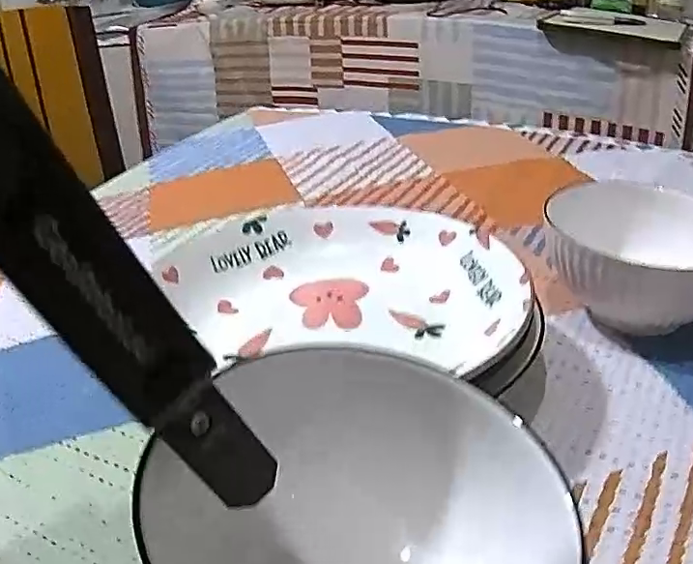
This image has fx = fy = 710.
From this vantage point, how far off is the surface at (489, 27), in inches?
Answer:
I'd estimate 54.2 in.
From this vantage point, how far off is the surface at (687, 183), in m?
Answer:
0.585 m, roughly.
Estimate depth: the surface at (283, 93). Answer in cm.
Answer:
Maybe 166.9 cm.
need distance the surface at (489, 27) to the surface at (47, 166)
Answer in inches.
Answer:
Just about 54.8 in.
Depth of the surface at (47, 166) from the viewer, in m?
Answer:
Somewhere near 0.119 m.
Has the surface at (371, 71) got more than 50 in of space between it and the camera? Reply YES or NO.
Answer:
YES
